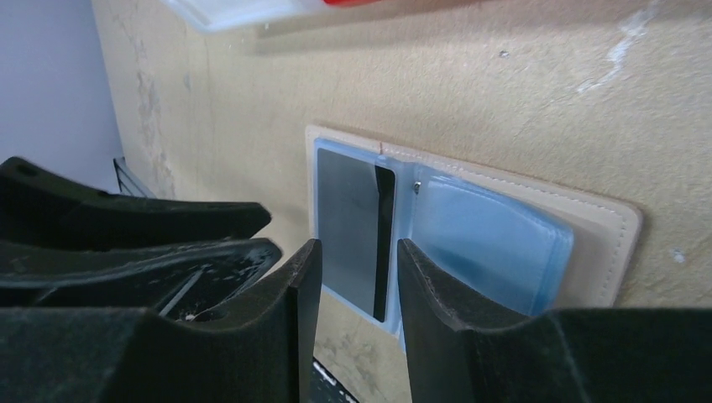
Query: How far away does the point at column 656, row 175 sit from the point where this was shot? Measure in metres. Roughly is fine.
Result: 0.10 metres, roughly.
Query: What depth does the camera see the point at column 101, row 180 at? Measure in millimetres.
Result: 637 millimetres from the camera.
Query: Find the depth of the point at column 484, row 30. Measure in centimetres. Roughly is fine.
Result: Somewhere near 12 centimetres.
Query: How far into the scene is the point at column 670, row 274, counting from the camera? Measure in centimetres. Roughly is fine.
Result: The depth is 10 centimetres.
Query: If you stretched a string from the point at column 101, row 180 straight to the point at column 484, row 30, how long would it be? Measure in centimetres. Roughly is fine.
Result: Approximately 72 centimetres.
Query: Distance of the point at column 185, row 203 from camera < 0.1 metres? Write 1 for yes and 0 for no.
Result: 0
